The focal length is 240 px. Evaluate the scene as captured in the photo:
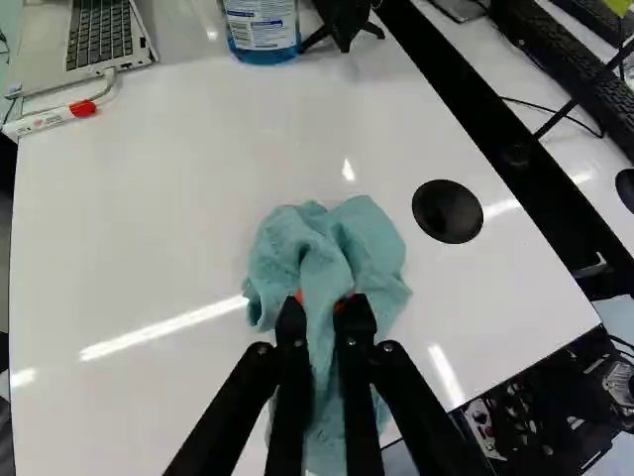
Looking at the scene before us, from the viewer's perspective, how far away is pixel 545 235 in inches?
14.05

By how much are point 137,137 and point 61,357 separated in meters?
0.267

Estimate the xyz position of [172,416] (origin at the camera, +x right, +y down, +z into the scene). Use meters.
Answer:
(-0.135, 0.148, 0.206)

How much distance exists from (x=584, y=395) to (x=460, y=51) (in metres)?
0.929

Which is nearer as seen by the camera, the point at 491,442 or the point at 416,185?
the point at 416,185

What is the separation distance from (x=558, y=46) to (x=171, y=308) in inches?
27.04

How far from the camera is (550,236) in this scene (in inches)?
13.83

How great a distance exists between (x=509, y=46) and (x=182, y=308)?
2.153 ft

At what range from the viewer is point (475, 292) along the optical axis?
0.260 metres

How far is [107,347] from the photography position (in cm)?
22.3

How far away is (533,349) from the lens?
242 mm

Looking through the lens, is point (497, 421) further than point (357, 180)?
Yes

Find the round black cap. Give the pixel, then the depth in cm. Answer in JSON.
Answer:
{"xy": [448, 210], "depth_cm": 29.4}

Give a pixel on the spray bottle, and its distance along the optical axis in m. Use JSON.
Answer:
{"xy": [263, 29], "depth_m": 0.325}

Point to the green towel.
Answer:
(372, 239)

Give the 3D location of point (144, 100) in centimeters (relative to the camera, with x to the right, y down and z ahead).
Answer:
(-26.1, -21.0, 33.3)

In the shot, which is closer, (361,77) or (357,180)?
(357,180)

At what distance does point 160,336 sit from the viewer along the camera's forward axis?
0.229 meters

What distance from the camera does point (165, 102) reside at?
334 mm

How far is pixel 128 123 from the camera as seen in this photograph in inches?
12.49
